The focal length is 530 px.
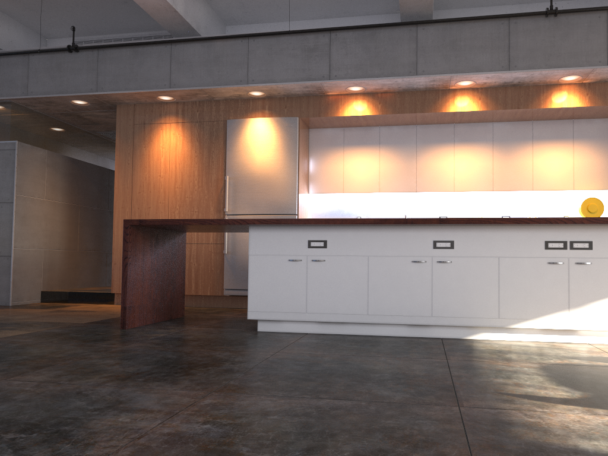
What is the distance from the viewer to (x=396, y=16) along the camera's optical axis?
7.09 m

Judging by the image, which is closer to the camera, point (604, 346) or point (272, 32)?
point (604, 346)

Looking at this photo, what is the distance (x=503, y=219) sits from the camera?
4.05 metres

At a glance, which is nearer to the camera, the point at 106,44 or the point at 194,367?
the point at 194,367

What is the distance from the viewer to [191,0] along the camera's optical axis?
6402 millimetres

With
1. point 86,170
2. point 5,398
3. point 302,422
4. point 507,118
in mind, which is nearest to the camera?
point 302,422

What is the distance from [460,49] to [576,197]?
8.26ft

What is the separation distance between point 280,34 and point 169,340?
3.92m

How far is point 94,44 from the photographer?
6713mm

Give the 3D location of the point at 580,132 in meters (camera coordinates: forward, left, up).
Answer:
(6.59, -3.19, 1.35)

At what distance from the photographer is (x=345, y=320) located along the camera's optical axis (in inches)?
171

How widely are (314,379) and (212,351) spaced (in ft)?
3.48

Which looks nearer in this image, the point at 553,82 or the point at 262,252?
the point at 262,252

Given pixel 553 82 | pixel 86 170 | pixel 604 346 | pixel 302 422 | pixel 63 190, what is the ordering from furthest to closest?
pixel 86 170
pixel 63 190
pixel 553 82
pixel 604 346
pixel 302 422

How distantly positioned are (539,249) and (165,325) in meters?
3.32

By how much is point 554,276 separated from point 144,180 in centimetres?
526

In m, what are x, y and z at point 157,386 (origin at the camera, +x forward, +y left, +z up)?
(2.52, 0.81, -0.70)

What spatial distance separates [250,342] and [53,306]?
4.14m

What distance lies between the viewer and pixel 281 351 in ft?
11.6

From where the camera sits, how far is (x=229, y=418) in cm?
201

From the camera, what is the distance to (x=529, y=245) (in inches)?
162

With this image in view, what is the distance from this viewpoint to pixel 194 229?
517cm

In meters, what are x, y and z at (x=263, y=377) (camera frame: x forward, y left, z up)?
(2.73, 0.33, -0.72)
